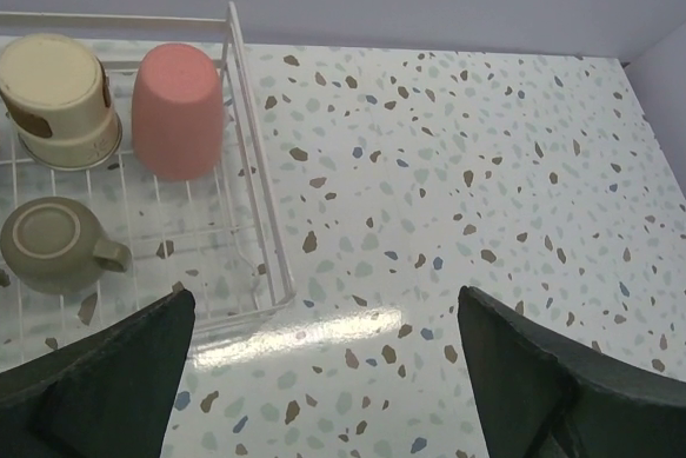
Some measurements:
How far must the jaws travel forward to reach the level of the dish rack at column 201, row 234 in millimetres?
205 mm
fingertips to the pink cup at column 178, row 110, forward component along the tool axis only in millimetres?
194 mm
Looking at the gripper, is the dish rack at column 201, row 234 off to its left or its right?
left
left shift needed to align gripper with the beige cup at column 51, row 80?
yep
How much further along its pointing direction must the tool tip go to reach the level of the beige cup at column 51, row 80 in millimetres?
202 mm
